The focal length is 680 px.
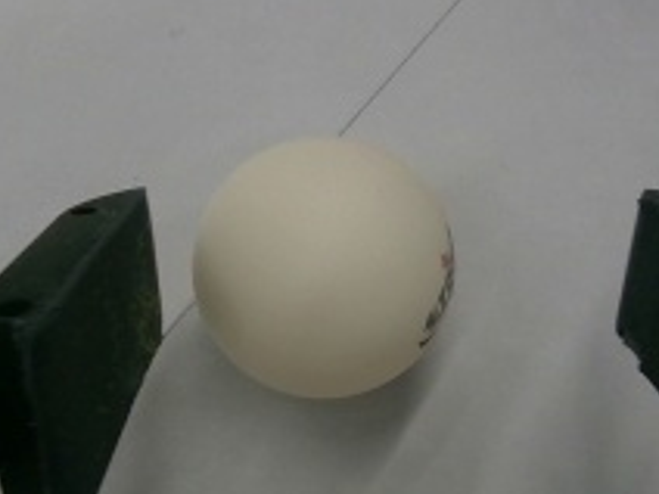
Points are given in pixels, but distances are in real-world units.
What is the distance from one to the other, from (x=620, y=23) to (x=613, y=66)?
14 mm

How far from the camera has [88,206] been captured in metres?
0.093

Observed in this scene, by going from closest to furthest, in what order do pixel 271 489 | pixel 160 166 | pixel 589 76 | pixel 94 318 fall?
pixel 94 318 < pixel 271 489 < pixel 160 166 < pixel 589 76

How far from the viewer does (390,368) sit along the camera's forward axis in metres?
0.095

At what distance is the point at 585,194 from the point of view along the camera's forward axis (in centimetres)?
14.0

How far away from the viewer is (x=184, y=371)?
0.378ft

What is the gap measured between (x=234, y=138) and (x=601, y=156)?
78 mm

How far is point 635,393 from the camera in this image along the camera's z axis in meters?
0.123

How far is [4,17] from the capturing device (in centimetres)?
14.0

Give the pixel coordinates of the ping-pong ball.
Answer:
(321, 262)

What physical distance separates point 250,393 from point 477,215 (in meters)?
0.057

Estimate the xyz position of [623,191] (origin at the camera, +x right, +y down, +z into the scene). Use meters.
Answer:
(0.062, -0.012, 0.142)

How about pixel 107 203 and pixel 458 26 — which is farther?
pixel 458 26

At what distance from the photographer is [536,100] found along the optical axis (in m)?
0.148

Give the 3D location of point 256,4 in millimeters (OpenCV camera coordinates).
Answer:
(-16, -52, 149)

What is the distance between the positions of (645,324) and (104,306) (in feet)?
0.247

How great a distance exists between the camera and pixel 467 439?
11.6 centimetres

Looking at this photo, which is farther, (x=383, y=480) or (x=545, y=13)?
(x=545, y=13)
